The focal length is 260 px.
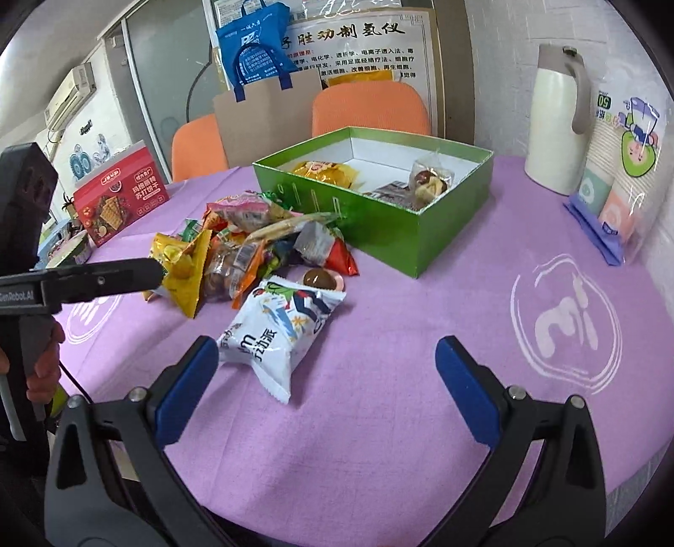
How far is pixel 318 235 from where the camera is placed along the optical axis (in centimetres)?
22.7

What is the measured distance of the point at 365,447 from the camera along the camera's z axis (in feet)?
0.420

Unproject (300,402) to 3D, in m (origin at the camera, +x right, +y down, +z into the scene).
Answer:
(-0.017, 0.092, 0.157)

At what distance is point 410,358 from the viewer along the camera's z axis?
0.169m

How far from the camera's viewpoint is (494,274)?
20.8 cm

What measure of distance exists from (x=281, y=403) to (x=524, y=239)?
11.63 inches

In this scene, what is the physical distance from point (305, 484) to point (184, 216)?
0.454 m

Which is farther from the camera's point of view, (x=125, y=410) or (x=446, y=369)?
(x=446, y=369)

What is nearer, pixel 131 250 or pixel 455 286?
pixel 455 286

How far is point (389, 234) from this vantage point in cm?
21.5

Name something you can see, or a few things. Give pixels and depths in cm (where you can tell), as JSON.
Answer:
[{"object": "cream thermos jug", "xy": [557, 118]}, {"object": "white pack", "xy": [280, 325], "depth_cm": 16.9}, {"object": "green box", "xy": [379, 218], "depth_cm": 21.3}, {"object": "red cracker box", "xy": [120, 192], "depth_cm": 42.9}]

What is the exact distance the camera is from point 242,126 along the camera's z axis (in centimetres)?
81.2

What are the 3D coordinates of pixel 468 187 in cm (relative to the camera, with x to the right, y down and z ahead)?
(14.3, -8.0, 22.5)

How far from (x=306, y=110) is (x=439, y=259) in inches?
30.19

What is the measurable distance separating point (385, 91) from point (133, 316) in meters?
0.795

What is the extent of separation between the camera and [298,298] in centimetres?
18.7

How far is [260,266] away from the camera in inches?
9.38

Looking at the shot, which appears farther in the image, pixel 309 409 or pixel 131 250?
pixel 131 250
